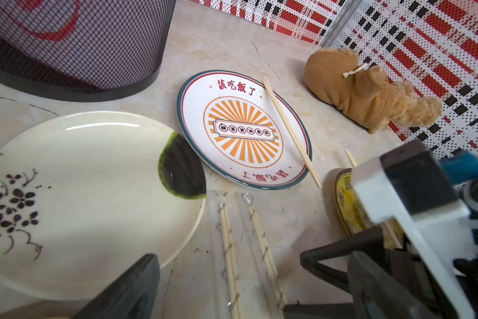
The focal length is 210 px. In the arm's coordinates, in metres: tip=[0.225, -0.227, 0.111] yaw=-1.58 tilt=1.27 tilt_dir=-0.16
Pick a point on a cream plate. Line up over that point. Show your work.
Cream plate: pixel (81, 194)
Spot straight below the gripper: (195, 304)
Error right in the picture ~ -0.106 m
Error up in the picture ~ 0.060 m
Picture right, in the arm's axes = (cos(yaw), sin(yaw)) = (cos(-1.58), sin(-1.58)) = (-0.009, -1.000)
Picture up, in the arm's axes = (-sin(yaw), cos(yaw)) = (1.000, -0.009)
Move = error right * picture right + error up * picture up = -0.106 * (-0.009, -1.000) + 0.060 * (1.000, -0.009) = (0.061, 0.105) m
New position = tip + move = (0.225, -0.227) + (0.061, 0.105) = (0.286, -0.122) m
Distance to move = sqrt(0.061**2 + 0.105**2) = 0.121 m
Lined up before the move (within 0.02 m)? 0.121 >= 0.02, so no
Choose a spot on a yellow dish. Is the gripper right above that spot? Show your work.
Yellow dish: pixel (342, 200)
Spot straight below the gripper: (195, 304)
Error right in the picture ~ 0.195 m
Error up in the picture ~ 0.130 m
Picture right, in the arm's axes = (cos(yaw), sin(yaw)) = (cos(-1.58), sin(-1.58)) = (-0.009, -1.000)
Picture up, in the arm's axes = (-sin(yaw), cos(yaw)) = (1.000, -0.009)
Move = error right * picture right + error up * picture up = 0.195 * (-0.009, -1.000) + 0.130 * (1.000, -0.009) = (0.128, -0.196) m
New position = tip + move = (0.225, -0.227) + (0.128, -0.196) = (0.353, -0.423) m
Distance to move = sqrt(0.128**2 + (-0.196)**2) = 0.234 m
Lined up (within 0.02 m)? 0.234 >= 0.02, so no
